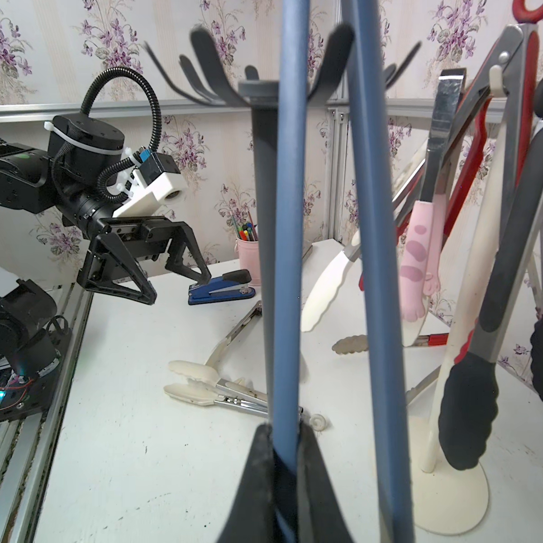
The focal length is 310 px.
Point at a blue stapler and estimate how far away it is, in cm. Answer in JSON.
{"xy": [228, 287], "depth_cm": 71.8}
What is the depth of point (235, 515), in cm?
6.3
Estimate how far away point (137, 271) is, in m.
0.33
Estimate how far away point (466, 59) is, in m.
0.55
